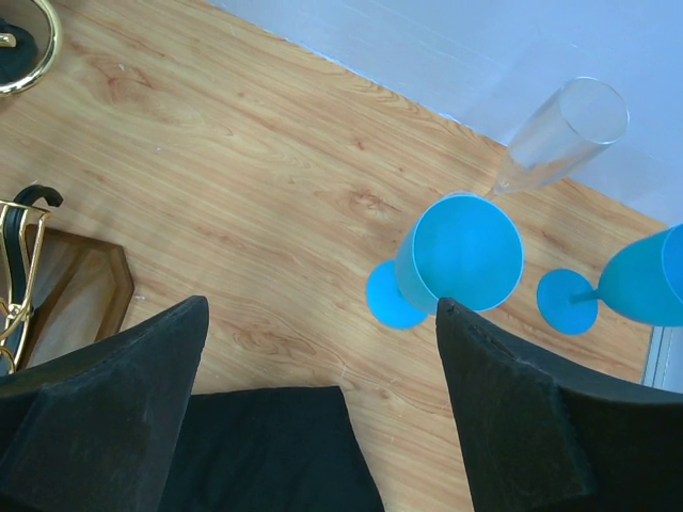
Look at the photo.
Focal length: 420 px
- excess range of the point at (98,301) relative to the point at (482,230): 2.3 in
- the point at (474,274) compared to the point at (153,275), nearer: The point at (474,274)
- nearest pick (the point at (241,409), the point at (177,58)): The point at (241,409)
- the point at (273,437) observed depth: 13.6 in
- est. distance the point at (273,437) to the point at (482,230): 9.5 in
